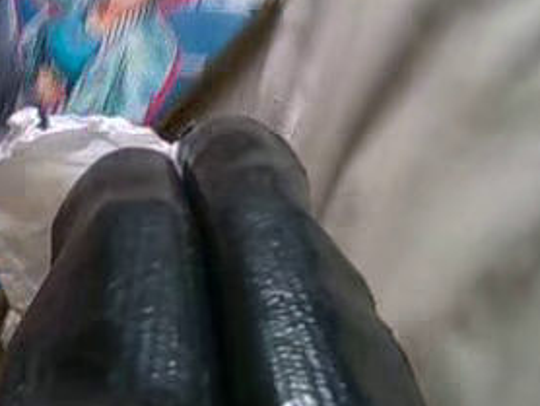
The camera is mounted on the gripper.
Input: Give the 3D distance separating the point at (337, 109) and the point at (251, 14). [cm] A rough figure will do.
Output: Best guess: 5 cm.
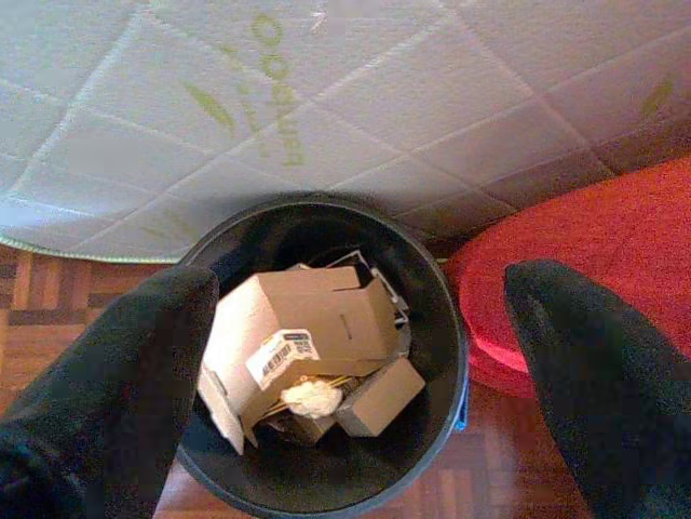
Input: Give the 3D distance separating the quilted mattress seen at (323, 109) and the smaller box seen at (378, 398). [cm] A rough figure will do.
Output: Best guess: 32 cm.
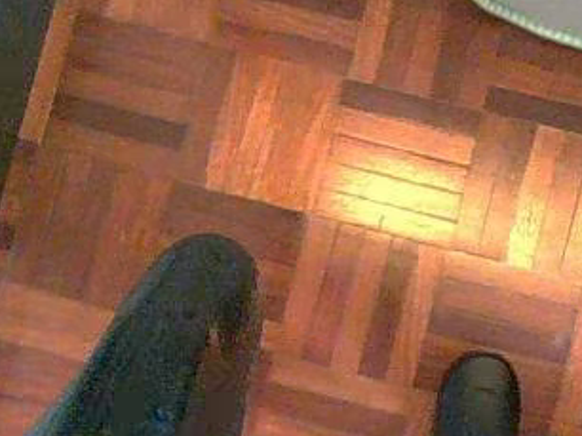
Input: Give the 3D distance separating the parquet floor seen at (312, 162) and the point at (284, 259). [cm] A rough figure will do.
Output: Best guess: 9 cm.
